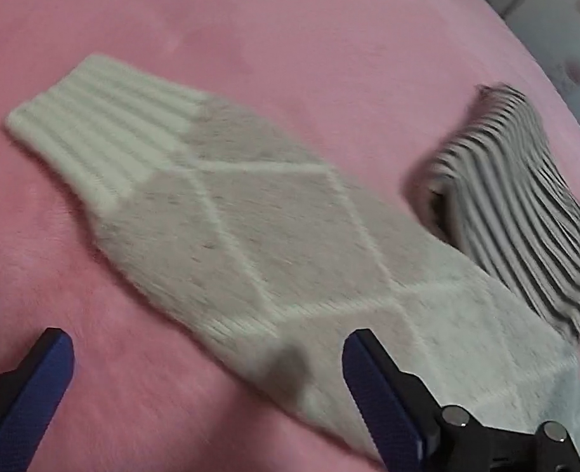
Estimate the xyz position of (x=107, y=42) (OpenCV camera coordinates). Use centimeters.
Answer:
(-7.6, -8.5, 14.1)

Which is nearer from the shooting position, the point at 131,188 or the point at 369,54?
the point at 131,188

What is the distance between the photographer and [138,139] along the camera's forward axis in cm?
12.0

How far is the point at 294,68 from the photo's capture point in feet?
0.655

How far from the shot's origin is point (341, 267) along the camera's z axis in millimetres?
139

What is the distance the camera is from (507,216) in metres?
0.215

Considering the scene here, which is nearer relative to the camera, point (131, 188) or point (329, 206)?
point (131, 188)

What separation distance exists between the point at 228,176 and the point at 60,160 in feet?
0.185

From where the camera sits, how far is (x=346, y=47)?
0.247 m

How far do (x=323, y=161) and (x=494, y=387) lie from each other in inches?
5.26

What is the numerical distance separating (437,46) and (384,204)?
313mm

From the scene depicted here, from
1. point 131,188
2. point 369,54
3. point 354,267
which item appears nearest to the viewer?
point 131,188

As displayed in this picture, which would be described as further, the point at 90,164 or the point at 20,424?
the point at 90,164

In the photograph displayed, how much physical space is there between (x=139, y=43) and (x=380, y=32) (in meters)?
0.230

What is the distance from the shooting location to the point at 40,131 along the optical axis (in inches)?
4.01

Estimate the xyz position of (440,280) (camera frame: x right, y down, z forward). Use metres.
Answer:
(0.066, 0.019, 0.161)

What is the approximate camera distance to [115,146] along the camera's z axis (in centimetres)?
11.5

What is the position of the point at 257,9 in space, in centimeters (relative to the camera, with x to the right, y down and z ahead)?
(-1.4, -13.9, 21.2)

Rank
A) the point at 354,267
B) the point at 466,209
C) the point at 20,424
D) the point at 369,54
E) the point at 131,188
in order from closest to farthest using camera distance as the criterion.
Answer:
the point at 20,424
the point at 131,188
the point at 354,267
the point at 466,209
the point at 369,54

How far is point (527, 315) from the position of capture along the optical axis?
18.3 cm

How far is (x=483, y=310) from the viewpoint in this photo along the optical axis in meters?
0.169

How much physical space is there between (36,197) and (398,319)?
133mm

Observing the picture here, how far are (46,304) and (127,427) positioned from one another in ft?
0.132
